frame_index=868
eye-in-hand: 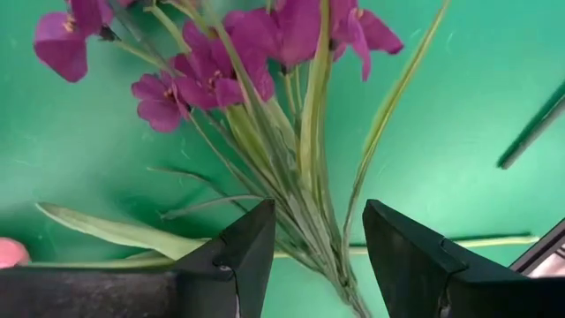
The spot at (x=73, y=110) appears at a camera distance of 13.2 cm.
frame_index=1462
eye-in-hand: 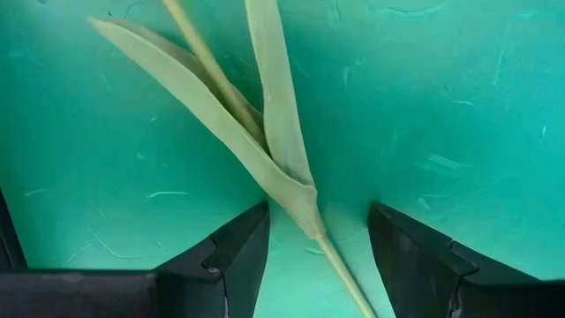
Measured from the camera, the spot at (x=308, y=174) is 10.2 cm away.
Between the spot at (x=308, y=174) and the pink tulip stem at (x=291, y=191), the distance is 0.8 cm.
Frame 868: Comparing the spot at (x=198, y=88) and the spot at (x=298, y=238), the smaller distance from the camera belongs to the spot at (x=198, y=88).
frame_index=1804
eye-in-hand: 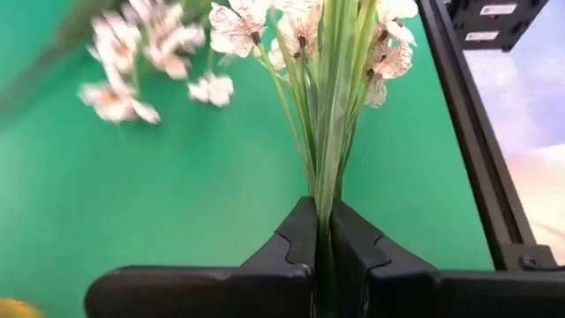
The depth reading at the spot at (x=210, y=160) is 21.5 cm.
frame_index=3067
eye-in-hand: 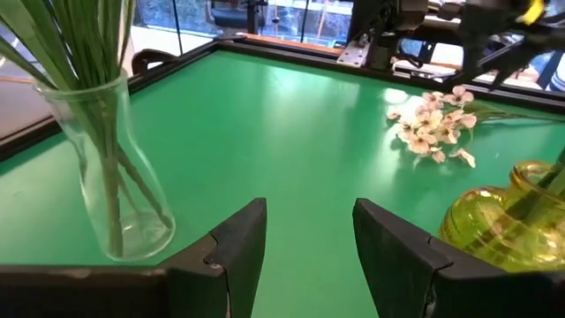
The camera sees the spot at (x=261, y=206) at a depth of 9.7 cm.
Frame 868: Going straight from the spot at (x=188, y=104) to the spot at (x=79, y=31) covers 4.5 cm.
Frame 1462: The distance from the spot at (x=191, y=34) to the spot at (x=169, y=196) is 6.1 cm.
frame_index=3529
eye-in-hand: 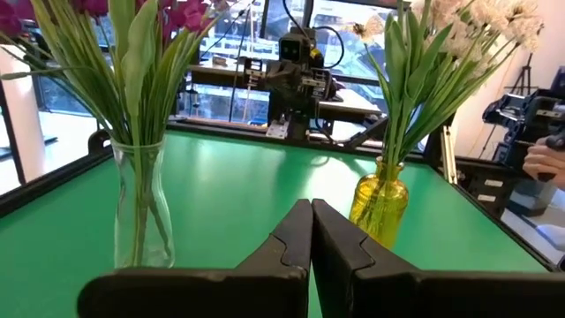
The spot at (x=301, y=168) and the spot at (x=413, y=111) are 37.8 cm apart.
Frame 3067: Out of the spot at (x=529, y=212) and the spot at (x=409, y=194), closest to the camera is the spot at (x=529, y=212).
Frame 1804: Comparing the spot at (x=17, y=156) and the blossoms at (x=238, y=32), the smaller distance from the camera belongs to the blossoms at (x=238, y=32).
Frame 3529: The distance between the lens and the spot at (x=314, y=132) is 83.2 cm.
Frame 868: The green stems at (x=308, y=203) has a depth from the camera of 14.2 cm.
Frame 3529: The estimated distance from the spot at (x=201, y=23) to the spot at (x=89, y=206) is 33.1 cm.
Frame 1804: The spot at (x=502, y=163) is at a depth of 20.0 cm.
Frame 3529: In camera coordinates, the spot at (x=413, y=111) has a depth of 28.2 cm.
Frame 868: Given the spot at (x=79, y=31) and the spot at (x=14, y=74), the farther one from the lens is the spot at (x=14, y=74).
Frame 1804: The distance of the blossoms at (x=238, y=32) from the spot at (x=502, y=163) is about 19.8 cm.
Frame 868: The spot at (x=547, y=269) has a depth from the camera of 23.0 cm.
